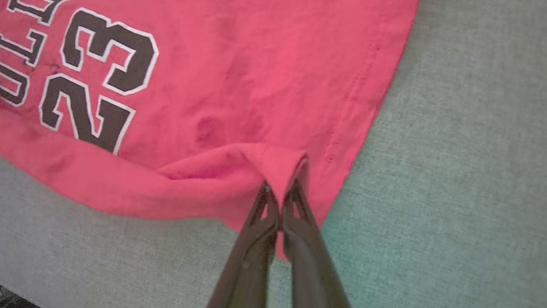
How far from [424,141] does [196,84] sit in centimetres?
13.1

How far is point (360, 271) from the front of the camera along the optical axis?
5.34 inches

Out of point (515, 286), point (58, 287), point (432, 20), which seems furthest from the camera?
point (58, 287)

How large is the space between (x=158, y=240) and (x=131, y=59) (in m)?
0.117

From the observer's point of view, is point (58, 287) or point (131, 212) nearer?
point (131, 212)

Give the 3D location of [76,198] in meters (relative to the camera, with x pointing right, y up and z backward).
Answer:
(-0.120, -0.027, -0.157)

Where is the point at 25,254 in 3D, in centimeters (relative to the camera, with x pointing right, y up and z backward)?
(-19.2, -7.7, -19.3)

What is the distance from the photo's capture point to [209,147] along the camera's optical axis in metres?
0.153

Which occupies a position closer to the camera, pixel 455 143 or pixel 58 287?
pixel 455 143

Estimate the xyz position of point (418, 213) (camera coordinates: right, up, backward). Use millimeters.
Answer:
(76, -31, -133)

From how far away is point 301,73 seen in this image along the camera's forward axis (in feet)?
0.478

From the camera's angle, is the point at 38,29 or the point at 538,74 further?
the point at 38,29

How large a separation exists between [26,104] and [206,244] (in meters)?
0.170

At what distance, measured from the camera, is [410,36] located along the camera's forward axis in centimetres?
14.5

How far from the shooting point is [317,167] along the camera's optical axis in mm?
139

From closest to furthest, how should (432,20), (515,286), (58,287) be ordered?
(515,286), (432,20), (58,287)

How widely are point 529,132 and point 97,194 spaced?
238 millimetres

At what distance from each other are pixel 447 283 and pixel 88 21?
0.274 metres

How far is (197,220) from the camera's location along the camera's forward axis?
0.513ft

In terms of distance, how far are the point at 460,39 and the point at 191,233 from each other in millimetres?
189

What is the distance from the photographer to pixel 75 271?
179 mm

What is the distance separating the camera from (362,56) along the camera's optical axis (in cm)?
14.2

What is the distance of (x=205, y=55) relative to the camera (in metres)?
0.158
